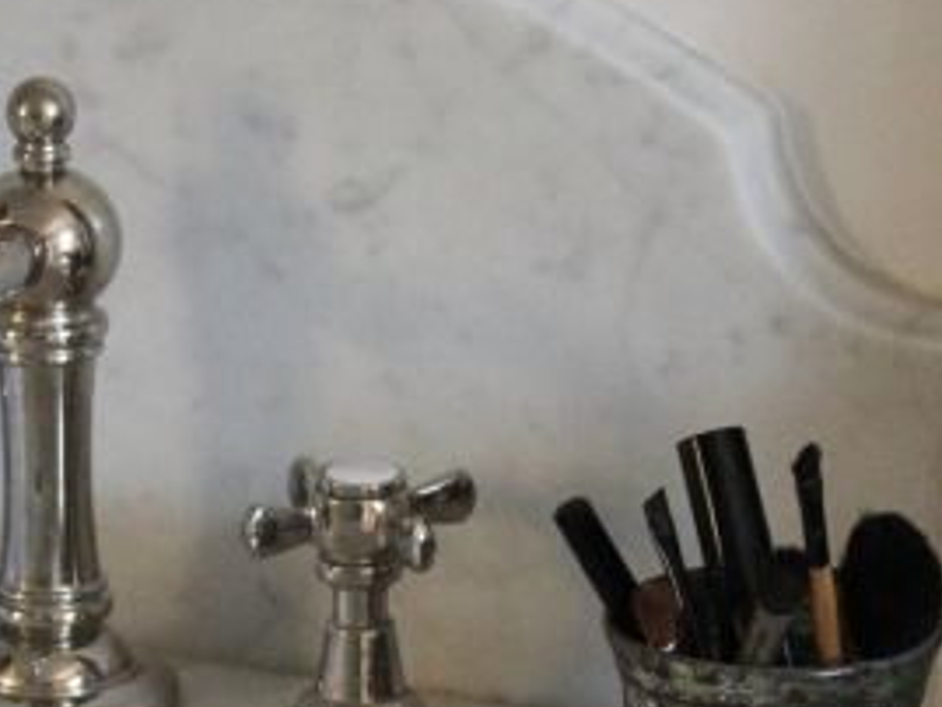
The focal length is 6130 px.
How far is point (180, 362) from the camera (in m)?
1.84
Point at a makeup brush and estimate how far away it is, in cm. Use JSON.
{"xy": [817, 558], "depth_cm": 161.1}
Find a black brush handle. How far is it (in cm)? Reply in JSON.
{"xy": [737, 512], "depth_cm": 160.2}
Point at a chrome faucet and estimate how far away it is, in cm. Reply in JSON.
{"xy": [40, 463], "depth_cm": 179.6}
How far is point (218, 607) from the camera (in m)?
1.87
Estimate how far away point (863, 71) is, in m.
1.73
